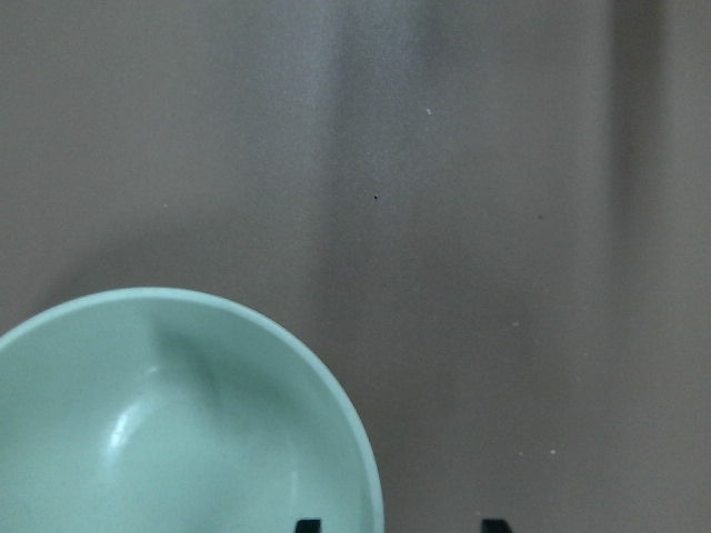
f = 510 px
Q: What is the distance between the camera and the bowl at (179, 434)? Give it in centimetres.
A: It's about 19.5 centimetres away.
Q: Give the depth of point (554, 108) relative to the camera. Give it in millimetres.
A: The camera is 223 millimetres from point (554, 108).
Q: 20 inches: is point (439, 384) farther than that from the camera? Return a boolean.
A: false
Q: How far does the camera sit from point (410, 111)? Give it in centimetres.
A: Depth: 21.9 centimetres.
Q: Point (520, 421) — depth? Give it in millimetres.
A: Its depth is about 207 millimetres.
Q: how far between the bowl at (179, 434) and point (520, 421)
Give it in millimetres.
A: Straight line: 134 millimetres.
